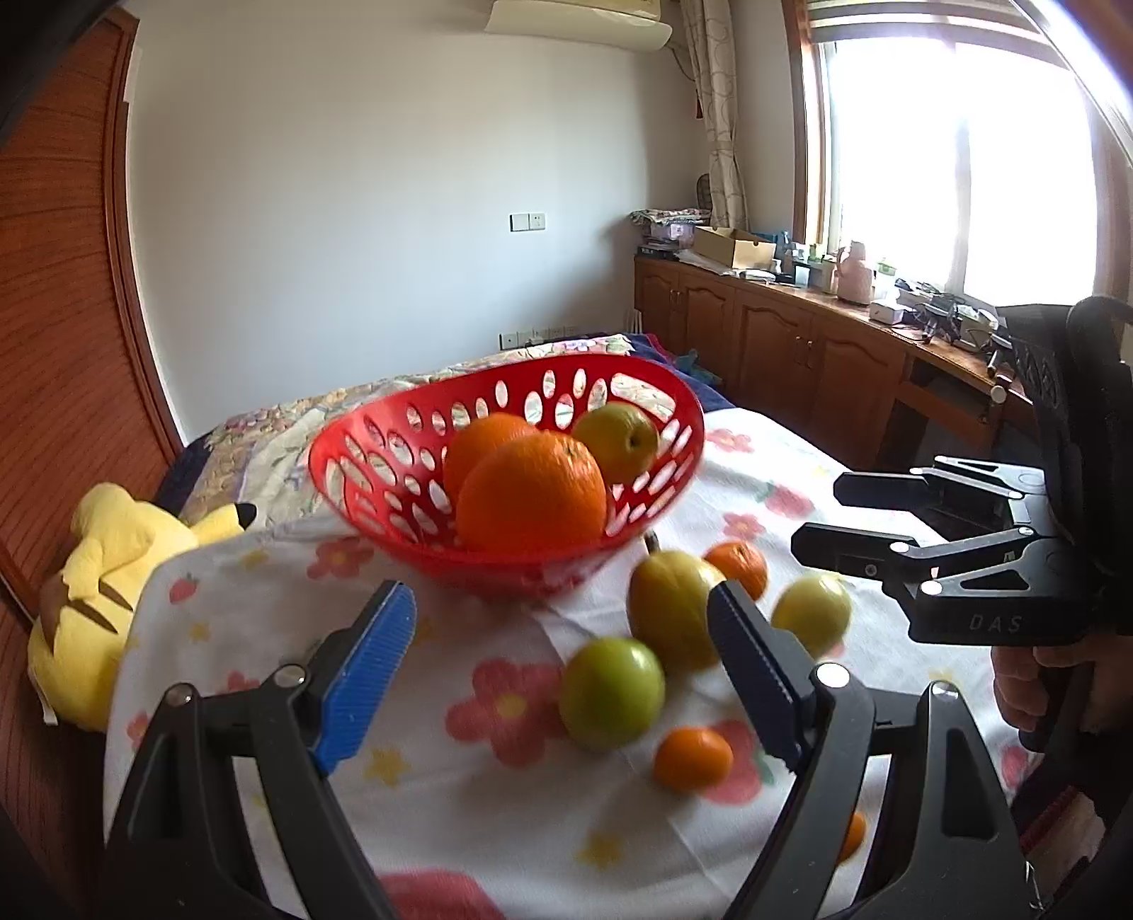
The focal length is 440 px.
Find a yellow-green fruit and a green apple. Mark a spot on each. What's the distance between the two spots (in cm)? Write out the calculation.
Yellow-green fruit: pixel (617, 439), depth ~ 26.4 cm
Green apple: pixel (613, 691), depth ~ 16.4 cm
Offset across the image ~ 11.1 cm
Depth offset = 26.4 - 16.4 = 10.0 cm
Total distance = sqrt(offset across the image**2 + depth offset**2) = sqrt(11.1**2 + 10.0**2) = 14.9 cm
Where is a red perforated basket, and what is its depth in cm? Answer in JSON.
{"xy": [369, 453], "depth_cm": 28.6}
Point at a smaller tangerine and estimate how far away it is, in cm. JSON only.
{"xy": [692, 758], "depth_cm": 15.0}
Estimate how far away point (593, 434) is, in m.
0.267
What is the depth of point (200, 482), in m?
0.769
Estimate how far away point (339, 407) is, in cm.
113.2
